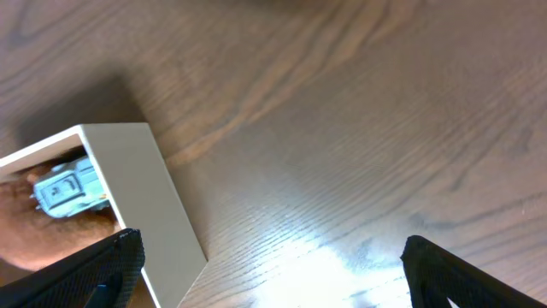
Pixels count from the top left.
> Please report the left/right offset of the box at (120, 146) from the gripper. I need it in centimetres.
Close to 14.4 centimetres to the left.
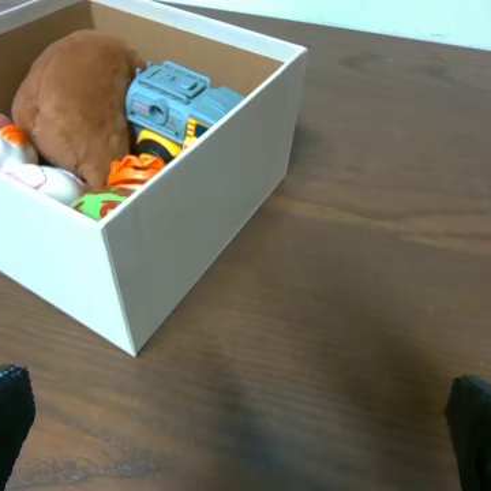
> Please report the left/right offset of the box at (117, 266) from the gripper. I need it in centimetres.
Close to 5.0 centimetres to the left.
